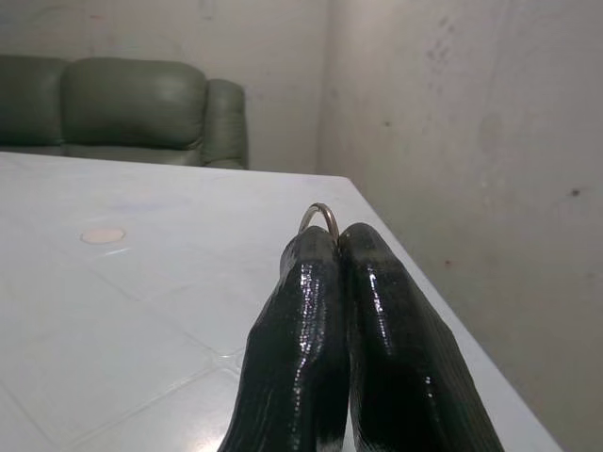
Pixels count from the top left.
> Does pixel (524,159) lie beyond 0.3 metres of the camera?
Yes.
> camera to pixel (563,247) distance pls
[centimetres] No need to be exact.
40 centimetres.
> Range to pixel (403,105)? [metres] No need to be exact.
0.83 metres.
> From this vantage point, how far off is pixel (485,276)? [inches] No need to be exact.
21 inches.
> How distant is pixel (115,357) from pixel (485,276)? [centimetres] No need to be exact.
47 centimetres.
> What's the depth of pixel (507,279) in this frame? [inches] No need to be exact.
19 inches.
